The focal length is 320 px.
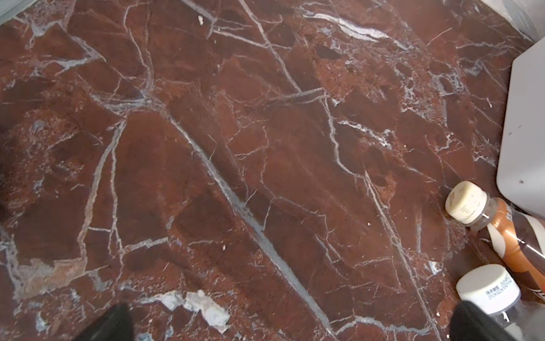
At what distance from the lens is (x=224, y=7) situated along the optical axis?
0.948 feet

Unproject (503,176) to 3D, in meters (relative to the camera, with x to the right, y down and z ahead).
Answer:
(0.228, 0.005, 0.305)

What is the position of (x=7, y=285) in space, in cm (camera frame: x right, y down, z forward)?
(-14.6, 5.8, 19.5)

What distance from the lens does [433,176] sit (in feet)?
0.975

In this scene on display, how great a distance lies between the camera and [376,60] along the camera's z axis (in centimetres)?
32.2

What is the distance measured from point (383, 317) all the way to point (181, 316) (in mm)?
143

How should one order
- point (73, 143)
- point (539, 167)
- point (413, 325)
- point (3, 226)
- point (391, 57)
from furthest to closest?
point (391, 57)
point (539, 167)
point (413, 325)
point (73, 143)
point (3, 226)

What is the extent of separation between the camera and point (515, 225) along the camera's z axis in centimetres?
25.7

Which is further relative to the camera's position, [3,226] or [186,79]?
[186,79]

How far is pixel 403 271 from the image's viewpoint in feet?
0.857

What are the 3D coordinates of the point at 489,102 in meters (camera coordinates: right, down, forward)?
(0.249, -0.074, 0.349)

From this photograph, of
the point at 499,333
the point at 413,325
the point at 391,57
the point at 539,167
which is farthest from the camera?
the point at 391,57

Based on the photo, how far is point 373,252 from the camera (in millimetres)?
259

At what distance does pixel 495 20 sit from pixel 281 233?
1.342ft

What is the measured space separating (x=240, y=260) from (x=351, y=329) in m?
0.092

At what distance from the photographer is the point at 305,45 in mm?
302

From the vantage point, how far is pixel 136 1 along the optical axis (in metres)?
0.267

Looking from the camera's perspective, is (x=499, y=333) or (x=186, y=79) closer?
(x=499, y=333)

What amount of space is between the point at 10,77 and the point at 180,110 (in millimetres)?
110

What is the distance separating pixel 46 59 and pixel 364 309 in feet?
0.934

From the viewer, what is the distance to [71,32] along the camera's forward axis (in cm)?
24.5

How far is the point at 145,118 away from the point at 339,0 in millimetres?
235

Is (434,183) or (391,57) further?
(391,57)
